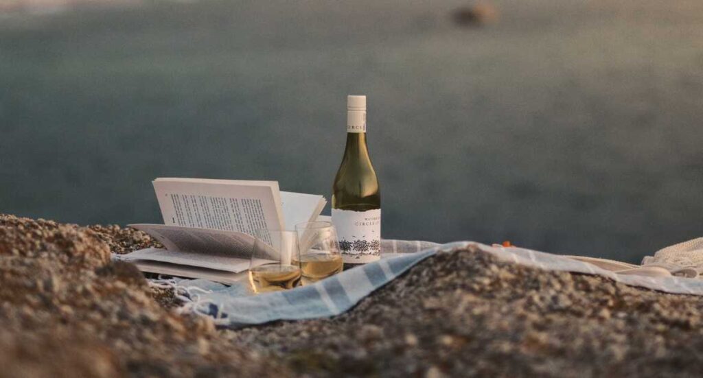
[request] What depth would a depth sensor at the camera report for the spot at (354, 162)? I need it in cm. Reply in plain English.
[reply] It's 222 centimeters away.
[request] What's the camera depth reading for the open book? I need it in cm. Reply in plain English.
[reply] 222 centimeters.
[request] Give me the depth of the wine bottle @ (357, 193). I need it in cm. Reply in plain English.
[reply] Roughly 221 centimeters.
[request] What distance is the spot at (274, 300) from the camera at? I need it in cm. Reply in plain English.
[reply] 186 centimeters.
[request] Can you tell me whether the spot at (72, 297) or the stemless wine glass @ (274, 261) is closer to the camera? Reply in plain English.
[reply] Going with the spot at (72, 297).
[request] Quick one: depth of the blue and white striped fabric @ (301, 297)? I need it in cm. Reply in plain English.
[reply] Roughly 187 centimeters.
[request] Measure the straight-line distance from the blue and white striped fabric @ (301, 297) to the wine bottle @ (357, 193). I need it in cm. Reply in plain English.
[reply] Just about 39 centimeters.
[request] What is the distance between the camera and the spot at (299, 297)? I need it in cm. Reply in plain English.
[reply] Looks like 187 centimeters.
